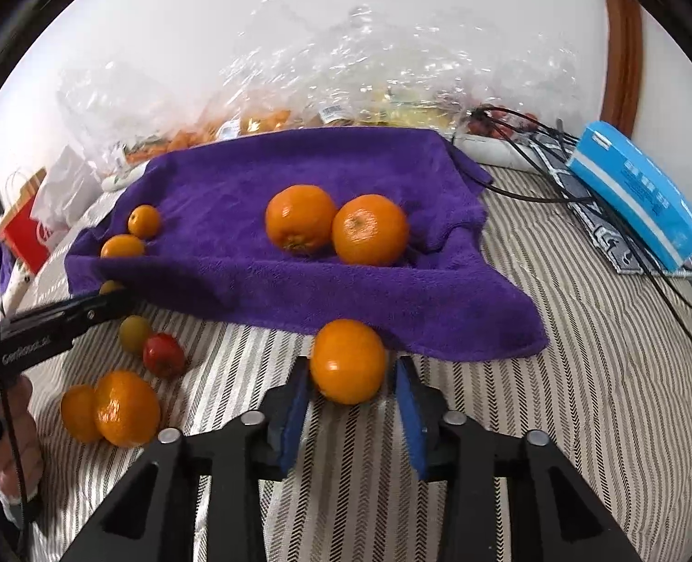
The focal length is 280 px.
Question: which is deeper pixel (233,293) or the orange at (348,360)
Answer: pixel (233,293)

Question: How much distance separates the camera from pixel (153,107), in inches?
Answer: 13.0

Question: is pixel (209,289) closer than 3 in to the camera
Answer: No

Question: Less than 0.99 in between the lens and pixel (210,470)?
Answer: No

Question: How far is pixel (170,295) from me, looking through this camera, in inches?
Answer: 6.0

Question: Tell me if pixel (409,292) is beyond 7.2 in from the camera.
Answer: No

